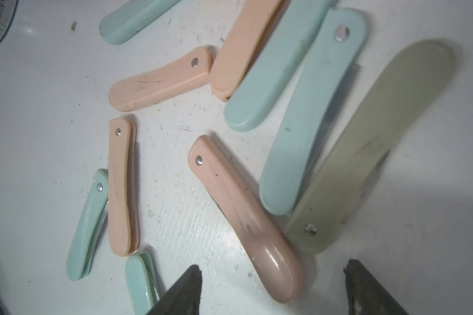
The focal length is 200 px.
Along the viewing direction, how far away is the glossy pink knife at (248, 221) in inches? No need to be exact.
~4 in

